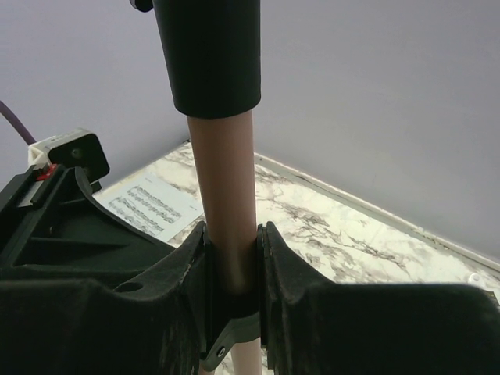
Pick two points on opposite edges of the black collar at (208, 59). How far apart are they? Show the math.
Real size: about 2.3 cm
Edge pixels: (165, 59), (260, 59)
Apparent size = 260 - 165 = 95 px
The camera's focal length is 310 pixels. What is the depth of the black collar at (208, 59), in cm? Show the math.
Depth = focal length * real size / apparent size = 310 * 2.3 / 95 = 7.5 cm
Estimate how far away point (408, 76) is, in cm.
44.8
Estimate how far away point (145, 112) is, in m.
0.738
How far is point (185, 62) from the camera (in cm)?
7.1
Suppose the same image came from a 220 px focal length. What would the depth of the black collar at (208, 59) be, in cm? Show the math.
Depth = focal length * real size / apparent size = 220 * 2.3 / 95 = 5.3 cm
